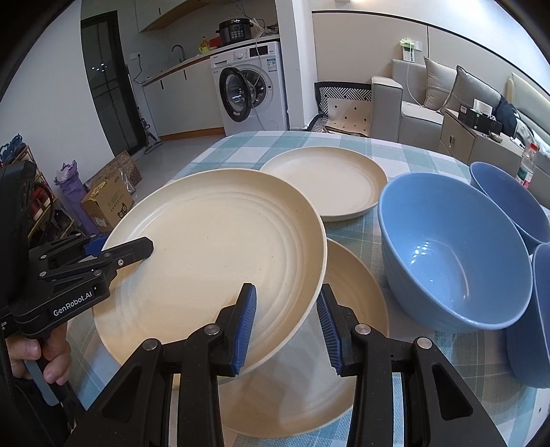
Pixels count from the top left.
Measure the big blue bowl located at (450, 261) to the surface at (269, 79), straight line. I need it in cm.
~164.5 centimetres
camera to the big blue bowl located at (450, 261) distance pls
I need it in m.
Maybe 0.179 metres.
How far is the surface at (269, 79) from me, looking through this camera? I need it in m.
Maybe 1.252 metres.
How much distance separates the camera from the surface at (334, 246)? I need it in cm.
18.7 centimetres, roughly.
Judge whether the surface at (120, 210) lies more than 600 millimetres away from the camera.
yes
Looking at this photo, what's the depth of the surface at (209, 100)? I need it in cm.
Roughly 162.1 centimetres.
